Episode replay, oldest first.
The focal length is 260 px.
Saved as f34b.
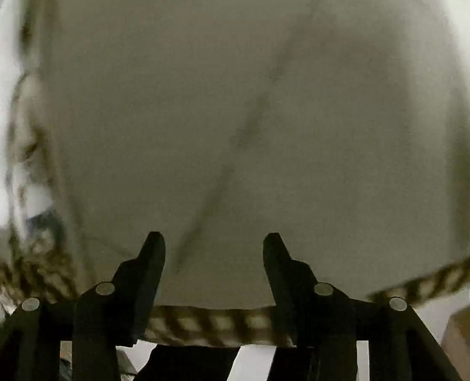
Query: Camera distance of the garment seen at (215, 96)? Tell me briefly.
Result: Estimated at 155 mm.
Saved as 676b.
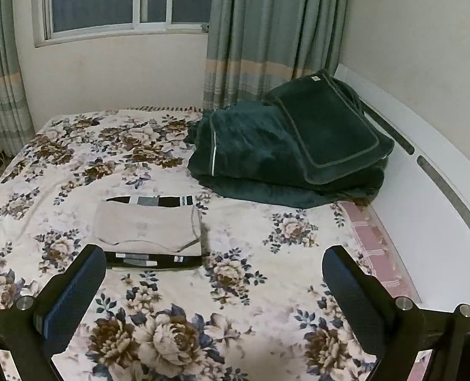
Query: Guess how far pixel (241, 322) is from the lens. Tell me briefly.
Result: Roughly 592 mm.
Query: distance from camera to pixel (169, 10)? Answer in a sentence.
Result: Its depth is about 1247 mm.
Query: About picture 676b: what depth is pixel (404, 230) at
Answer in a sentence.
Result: The depth is 805 mm.
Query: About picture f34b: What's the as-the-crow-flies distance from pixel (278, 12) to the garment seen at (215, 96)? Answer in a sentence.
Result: My estimate is 70 mm.
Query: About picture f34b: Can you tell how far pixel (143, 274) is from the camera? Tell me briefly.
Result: 84 mm from the camera.
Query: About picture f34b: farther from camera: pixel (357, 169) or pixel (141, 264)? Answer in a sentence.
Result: Pixel (357, 169) sits farther back.
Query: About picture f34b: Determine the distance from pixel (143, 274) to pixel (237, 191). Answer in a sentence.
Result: I get 94 mm.
